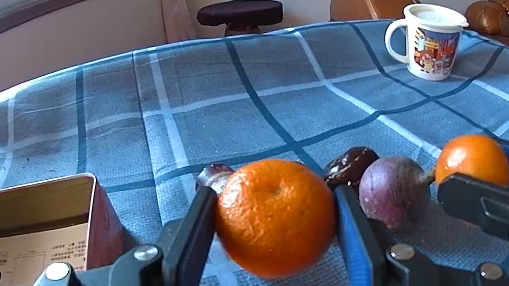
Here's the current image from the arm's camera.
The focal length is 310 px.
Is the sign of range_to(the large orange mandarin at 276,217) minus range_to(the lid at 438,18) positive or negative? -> negative
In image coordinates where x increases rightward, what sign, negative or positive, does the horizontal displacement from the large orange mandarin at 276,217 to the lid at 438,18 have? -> positive
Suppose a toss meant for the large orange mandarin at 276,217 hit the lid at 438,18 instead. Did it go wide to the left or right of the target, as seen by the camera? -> right
